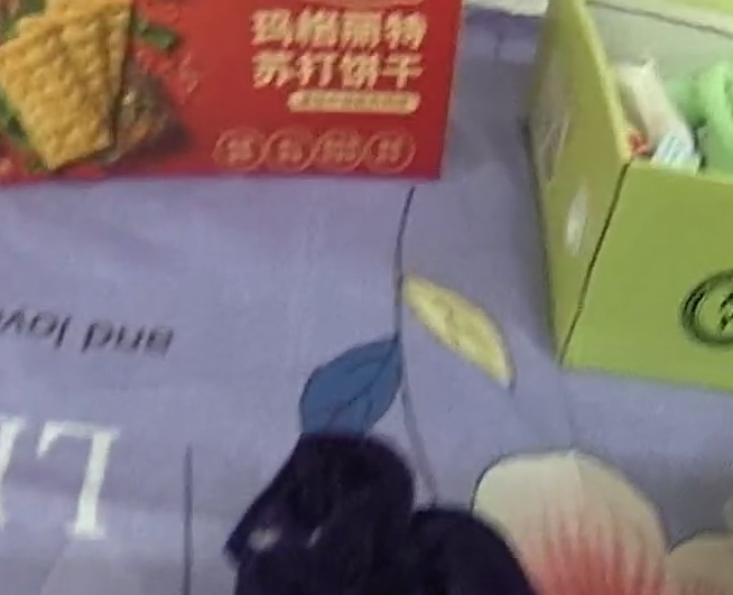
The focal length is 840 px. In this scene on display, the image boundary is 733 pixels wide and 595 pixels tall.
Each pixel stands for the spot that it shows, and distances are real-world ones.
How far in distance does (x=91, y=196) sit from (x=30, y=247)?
38 millimetres

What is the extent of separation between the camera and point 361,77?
0.313m

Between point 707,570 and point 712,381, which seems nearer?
point 707,570

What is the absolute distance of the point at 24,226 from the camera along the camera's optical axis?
0.993 ft

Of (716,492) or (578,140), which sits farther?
(578,140)

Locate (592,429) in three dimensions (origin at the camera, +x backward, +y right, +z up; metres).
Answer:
(-0.261, 0.073, -0.041)

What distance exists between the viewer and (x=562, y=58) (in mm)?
320

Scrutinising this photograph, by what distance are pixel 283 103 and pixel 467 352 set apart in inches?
4.76

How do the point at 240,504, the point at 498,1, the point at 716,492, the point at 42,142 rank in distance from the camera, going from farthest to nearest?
the point at 498,1
the point at 42,142
the point at 716,492
the point at 240,504

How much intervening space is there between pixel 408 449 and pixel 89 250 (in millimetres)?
140

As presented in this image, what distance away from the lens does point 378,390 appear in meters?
0.260

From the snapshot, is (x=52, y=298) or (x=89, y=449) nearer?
(x=89, y=449)

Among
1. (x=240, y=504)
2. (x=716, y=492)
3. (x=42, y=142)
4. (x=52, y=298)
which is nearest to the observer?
(x=240, y=504)

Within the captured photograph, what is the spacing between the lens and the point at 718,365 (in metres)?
0.275

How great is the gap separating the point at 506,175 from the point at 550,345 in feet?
0.318

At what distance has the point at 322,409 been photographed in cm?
25.3

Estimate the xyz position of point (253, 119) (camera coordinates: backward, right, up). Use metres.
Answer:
(-0.321, -0.043, 0.071)

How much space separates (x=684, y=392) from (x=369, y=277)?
0.390ft

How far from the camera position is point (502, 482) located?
239 mm

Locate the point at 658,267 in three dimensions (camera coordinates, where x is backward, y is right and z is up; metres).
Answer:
(-0.248, 0.090, 0.012)

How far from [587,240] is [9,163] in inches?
8.92

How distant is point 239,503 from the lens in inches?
8.86

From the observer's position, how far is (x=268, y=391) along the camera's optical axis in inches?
10.08
